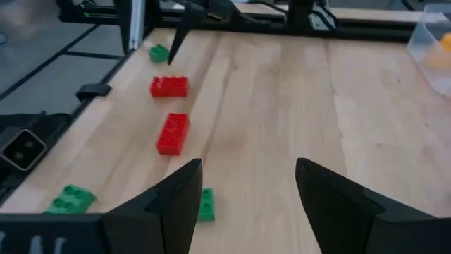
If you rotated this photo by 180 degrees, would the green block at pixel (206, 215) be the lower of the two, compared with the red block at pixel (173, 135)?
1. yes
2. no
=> 2.
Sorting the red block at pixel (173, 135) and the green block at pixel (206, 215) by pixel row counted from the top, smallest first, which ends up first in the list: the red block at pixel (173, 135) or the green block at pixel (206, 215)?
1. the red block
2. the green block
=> 1.
